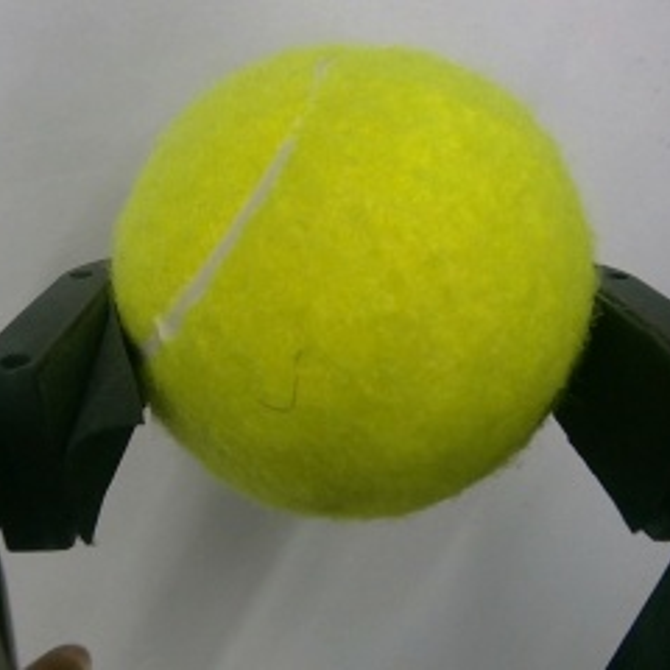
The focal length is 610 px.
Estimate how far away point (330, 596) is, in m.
0.16
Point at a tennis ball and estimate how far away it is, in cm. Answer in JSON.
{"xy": [353, 272], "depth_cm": 6.5}
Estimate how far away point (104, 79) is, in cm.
13.5
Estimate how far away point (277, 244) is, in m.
0.07
